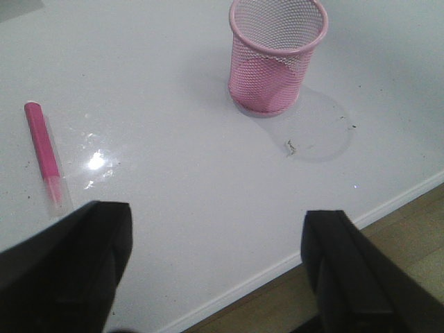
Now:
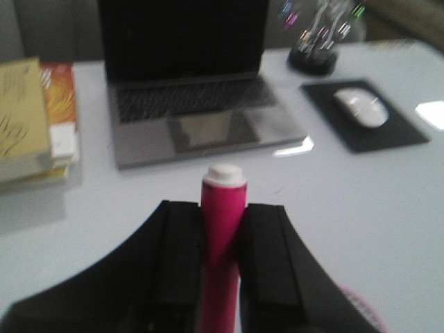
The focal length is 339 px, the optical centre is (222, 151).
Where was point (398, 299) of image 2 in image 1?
[345, 28]
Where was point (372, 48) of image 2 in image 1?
out of view
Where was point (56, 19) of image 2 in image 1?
out of view
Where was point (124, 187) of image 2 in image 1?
out of view
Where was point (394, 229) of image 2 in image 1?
out of view
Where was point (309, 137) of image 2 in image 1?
out of view
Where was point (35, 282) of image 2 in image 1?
[38, 54]
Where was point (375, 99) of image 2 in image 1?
out of view
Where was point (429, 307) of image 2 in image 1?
[370, 30]
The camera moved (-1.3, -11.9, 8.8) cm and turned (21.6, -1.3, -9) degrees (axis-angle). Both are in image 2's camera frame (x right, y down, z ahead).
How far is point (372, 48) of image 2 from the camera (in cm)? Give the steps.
In image 1: out of view, so can't triangulate
Depth ≈ 85.2 cm
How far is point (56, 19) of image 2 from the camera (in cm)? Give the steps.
In image 1: out of view, so can't triangulate
Depth ≈ 82.8 cm
